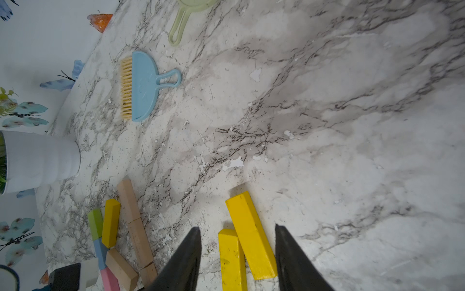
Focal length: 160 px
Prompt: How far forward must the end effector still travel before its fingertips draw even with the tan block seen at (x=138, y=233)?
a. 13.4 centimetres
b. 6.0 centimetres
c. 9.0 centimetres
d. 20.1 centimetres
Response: a

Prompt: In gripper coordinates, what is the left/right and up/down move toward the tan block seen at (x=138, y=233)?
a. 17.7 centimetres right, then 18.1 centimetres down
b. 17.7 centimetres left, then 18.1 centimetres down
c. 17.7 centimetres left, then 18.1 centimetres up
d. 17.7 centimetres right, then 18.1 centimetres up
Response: b

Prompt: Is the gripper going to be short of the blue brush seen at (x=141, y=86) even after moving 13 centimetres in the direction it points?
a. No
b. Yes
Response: b

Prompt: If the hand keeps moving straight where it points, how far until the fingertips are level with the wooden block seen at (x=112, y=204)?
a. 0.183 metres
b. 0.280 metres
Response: a

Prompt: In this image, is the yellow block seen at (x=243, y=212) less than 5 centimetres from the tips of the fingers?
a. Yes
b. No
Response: b

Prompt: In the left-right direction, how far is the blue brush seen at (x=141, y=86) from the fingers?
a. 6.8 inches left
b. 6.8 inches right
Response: a

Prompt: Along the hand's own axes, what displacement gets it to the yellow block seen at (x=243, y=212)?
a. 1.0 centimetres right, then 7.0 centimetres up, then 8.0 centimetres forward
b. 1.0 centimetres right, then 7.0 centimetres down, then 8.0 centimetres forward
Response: b

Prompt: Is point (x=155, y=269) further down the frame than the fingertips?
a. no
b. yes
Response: b

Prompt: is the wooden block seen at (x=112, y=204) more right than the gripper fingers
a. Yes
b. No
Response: b

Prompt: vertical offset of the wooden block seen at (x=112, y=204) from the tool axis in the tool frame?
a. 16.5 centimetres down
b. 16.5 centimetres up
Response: a

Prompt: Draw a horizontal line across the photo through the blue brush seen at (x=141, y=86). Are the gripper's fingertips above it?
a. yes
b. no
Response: b

